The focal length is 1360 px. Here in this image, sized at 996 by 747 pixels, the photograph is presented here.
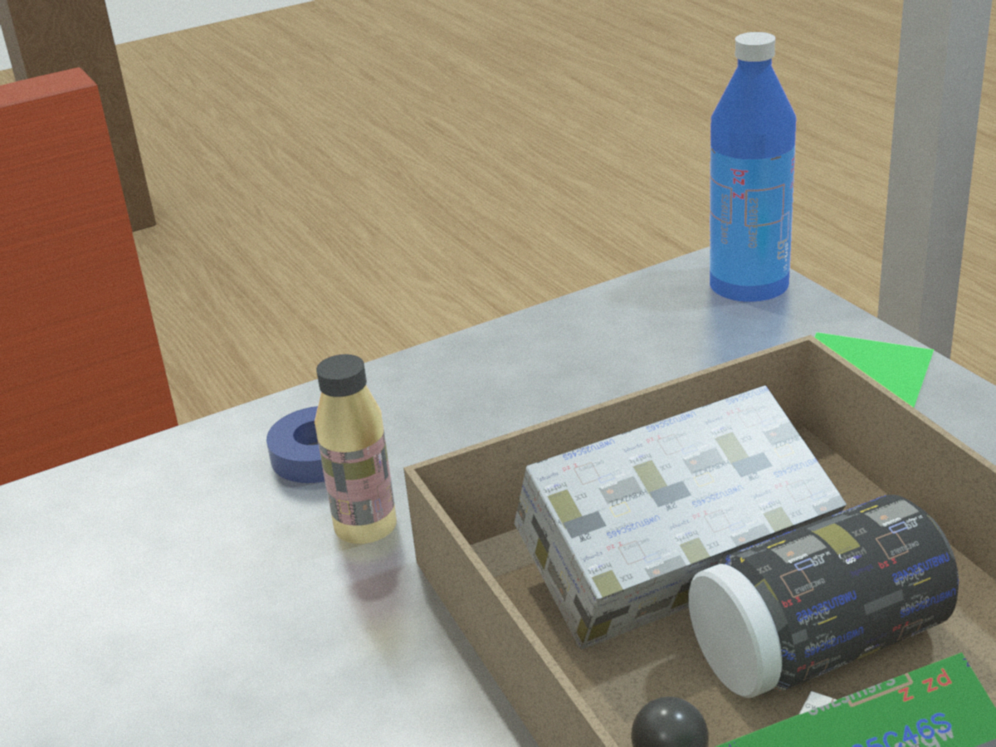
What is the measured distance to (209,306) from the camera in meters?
3.15

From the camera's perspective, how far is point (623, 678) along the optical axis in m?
0.76

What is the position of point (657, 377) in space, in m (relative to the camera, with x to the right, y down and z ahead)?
(0.122, 0.003, 1.034)

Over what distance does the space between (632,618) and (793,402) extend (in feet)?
0.78

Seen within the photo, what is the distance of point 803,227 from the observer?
326.8 cm

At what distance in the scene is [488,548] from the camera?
870mm

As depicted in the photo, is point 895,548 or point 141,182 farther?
point 141,182

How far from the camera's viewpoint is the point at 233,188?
3.73 metres

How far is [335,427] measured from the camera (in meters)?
0.84

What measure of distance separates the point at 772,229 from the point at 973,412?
0.737 feet

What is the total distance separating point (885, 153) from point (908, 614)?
121.02 inches

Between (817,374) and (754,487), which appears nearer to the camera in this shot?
(754,487)

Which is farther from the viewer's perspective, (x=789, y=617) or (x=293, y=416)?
(x=293, y=416)

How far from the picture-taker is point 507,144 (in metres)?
3.85

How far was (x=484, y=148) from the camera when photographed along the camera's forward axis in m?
3.85

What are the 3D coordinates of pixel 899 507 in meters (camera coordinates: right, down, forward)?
(0.222, 0.074, 0.751)

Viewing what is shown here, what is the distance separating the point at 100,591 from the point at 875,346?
1.949ft

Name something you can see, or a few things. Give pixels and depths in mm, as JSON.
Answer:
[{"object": "bottle", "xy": [353, 452], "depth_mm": 850}]
